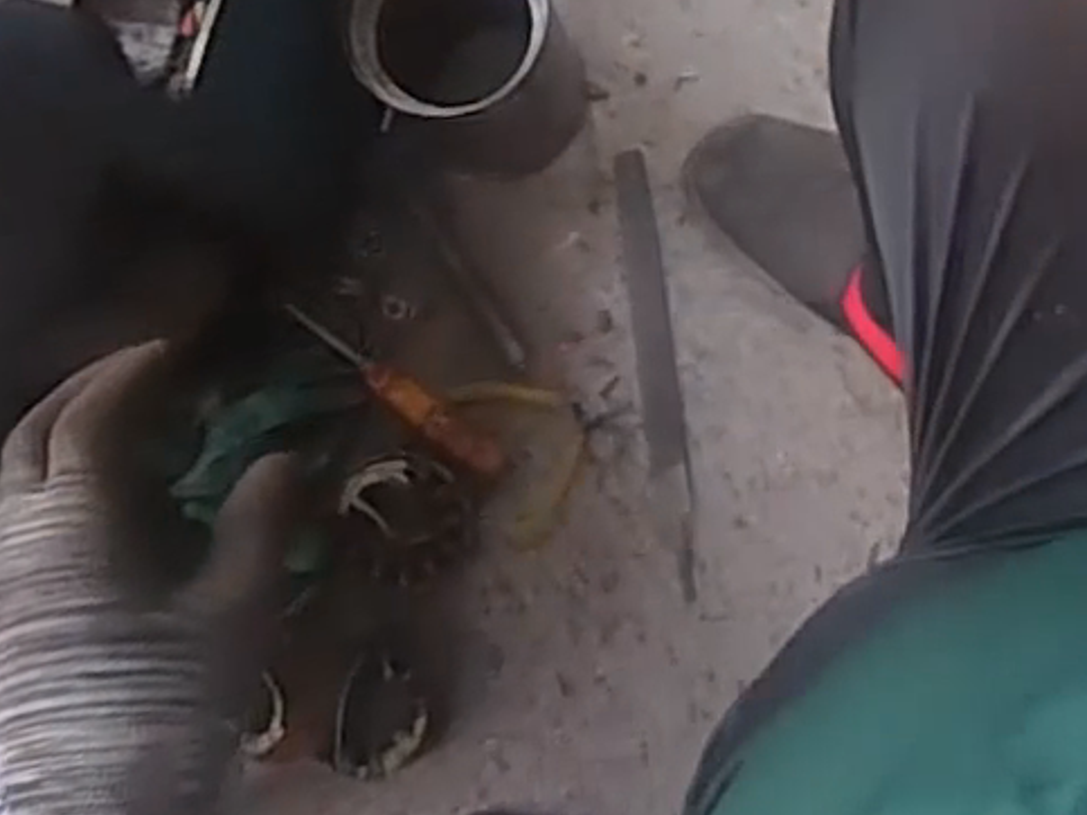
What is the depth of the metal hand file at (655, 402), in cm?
91.3
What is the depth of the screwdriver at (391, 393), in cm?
89.7
